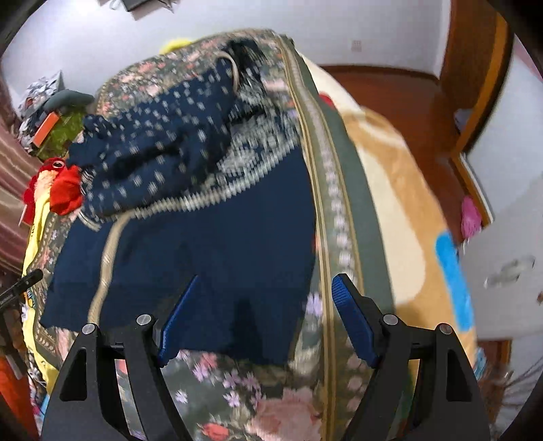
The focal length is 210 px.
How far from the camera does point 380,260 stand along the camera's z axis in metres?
0.159

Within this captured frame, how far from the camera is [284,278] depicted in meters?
0.169

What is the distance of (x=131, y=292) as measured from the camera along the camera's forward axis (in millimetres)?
153

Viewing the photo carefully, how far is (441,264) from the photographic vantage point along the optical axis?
14.8 centimetres

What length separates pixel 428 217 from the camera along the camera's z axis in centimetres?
17.8

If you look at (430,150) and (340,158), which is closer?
(340,158)

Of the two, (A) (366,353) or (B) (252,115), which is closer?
(A) (366,353)

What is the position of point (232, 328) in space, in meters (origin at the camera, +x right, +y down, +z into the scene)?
(-0.026, 0.082, 0.150)

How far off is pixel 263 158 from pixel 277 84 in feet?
0.925

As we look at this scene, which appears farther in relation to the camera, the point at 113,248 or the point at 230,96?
the point at 230,96

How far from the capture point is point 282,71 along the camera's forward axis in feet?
1.359

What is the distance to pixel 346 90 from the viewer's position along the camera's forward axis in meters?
1.094

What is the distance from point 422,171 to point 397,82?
92.8 cm

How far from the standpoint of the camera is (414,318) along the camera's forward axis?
132mm

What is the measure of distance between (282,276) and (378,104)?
1319 millimetres

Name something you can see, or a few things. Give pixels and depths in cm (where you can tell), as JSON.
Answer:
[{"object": "beige blanket", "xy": [400, 204], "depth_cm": 18.8}, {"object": "red plush toy", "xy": [64, 190]}]

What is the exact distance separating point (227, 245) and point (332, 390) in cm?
15.8

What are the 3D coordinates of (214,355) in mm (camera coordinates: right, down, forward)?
(-39, 102, 138)
